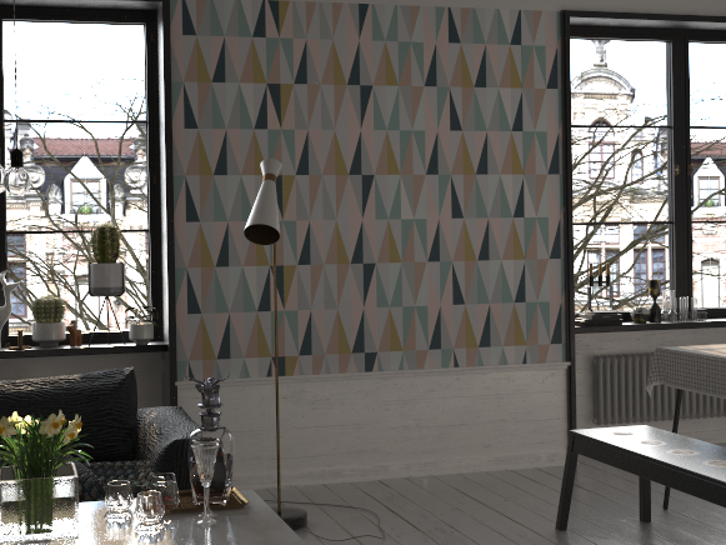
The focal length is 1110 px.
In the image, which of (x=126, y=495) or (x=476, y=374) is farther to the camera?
(x=476, y=374)

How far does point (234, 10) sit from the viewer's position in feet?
19.2

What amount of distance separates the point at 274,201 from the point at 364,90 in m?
1.40

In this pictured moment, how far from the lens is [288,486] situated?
5958 mm

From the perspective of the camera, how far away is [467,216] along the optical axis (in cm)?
628

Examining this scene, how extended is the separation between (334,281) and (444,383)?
861 mm

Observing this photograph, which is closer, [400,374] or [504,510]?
[504,510]

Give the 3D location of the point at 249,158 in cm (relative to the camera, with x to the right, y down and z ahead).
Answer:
(-61, -61, 589)

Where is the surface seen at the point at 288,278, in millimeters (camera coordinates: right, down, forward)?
(-407, 30, 5974)

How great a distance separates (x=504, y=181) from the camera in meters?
6.35

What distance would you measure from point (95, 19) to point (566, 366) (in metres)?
3.29

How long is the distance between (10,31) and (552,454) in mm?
32131

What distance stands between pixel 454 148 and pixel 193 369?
191cm

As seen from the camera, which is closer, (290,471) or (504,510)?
(504,510)

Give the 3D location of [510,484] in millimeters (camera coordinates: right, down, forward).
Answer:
(785, 1132, 5992)

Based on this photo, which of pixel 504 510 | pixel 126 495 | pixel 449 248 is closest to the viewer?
pixel 126 495

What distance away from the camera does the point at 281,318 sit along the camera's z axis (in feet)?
19.6

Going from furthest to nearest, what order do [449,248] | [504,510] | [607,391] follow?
1. [607,391]
2. [449,248]
3. [504,510]

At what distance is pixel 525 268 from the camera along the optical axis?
21.0 feet

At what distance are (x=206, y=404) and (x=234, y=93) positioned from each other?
2.79m

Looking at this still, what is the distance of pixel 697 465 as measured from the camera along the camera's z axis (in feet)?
13.8

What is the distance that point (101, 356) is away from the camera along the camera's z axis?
19.5 feet

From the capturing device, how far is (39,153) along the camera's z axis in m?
35.2
